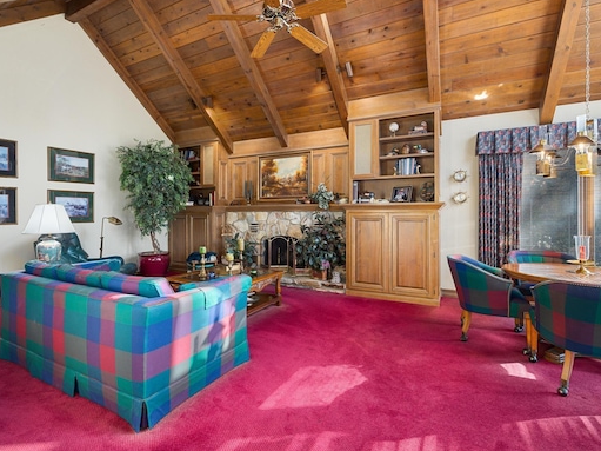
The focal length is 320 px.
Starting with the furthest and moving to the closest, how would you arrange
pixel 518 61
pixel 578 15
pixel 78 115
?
pixel 78 115
pixel 518 61
pixel 578 15

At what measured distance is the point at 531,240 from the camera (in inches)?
186

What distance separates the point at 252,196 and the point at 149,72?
300cm

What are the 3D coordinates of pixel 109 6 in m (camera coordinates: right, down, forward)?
(-3.08, -3.53, 5.02)

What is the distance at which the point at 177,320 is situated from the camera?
2054 millimetres

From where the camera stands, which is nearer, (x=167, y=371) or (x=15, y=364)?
(x=167, y=371)

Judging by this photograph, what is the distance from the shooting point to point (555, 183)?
459cm

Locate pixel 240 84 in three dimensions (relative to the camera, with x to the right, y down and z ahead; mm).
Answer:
(-1055, -2465, 5554)

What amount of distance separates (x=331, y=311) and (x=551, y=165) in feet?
9.43

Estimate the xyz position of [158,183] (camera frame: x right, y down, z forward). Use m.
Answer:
(-2.62, -0.78, 5.85)

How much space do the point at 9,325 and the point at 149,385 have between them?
1746mm

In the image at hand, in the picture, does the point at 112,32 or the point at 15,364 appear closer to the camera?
the point at 15,364

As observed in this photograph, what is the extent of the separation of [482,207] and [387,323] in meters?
2.35

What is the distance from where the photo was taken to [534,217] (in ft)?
15.4

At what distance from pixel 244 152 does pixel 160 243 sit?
2.77m

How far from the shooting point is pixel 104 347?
6.68ft

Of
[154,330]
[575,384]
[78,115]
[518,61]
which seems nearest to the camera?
[154,330]

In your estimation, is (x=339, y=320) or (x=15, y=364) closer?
(x=15, y=364)

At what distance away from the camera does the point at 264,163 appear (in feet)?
21.5

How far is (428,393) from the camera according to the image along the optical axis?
7.90ft

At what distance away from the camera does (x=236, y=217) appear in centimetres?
676

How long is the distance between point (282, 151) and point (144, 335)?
16.1ft

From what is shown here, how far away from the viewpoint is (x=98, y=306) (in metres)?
2.03
